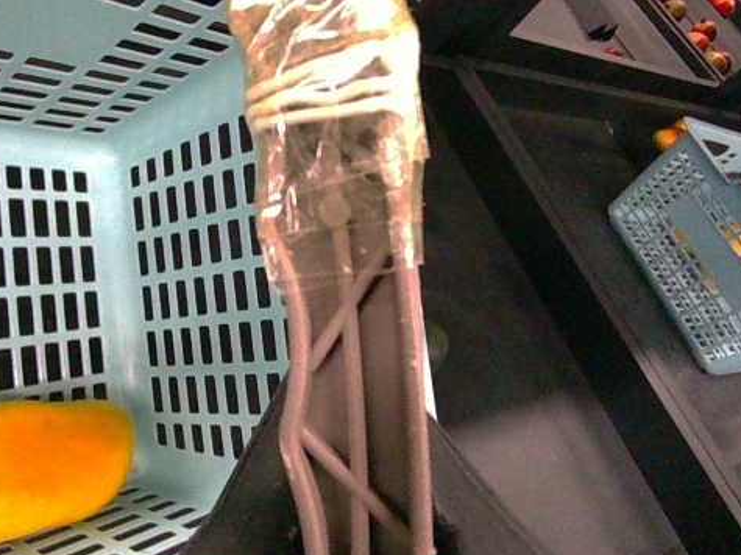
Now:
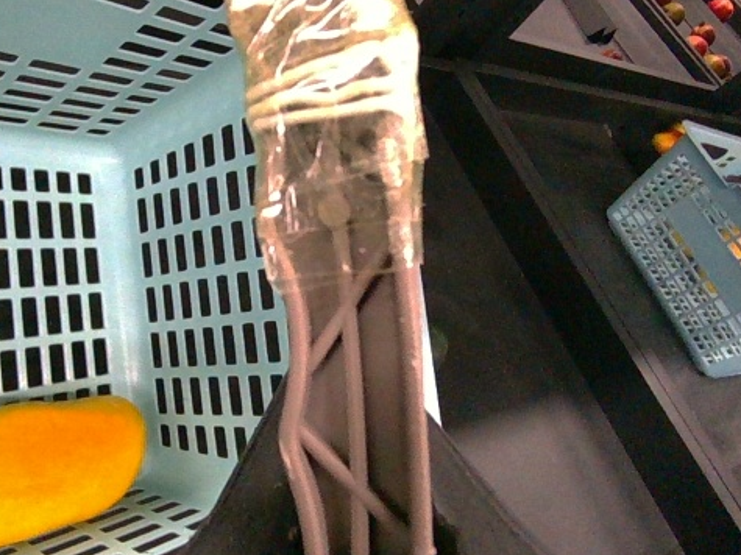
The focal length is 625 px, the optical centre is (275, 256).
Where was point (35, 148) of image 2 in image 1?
[30, 146]
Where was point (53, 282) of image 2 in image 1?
[49, 281]
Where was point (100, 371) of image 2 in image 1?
[96, 370]
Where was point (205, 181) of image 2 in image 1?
[201, 179]
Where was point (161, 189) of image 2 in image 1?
[157, 187]
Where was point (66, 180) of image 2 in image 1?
[61, 178]
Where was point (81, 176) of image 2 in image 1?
[77, 175]
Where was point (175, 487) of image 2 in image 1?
[171, 485]
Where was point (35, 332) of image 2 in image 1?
[30, 331]
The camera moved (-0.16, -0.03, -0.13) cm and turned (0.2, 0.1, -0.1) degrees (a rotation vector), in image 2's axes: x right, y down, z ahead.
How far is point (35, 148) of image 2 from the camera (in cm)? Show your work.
In image 1: (30, 146)
Lens distortion: small
Corrected for the turn = (30, 146) rotated by (-0.2, -0.1, 0.1) degrees = (29, 148)
Disparity in x = 29 - 35 = -6 px, too small to triangulate
Estimated depth ≈ 35.5 cm
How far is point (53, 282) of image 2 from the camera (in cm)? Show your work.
In image 1: (49, 281)
Lens distortion: small
Corrected for the turn = (49, 281) rotated by (-0.2, -0.1, 0.1) degrees = (48, 283)
Disparity in x = 48 - 53 = -5 px, too small to triangulate
Estimated depth ≈ 34.5 cm
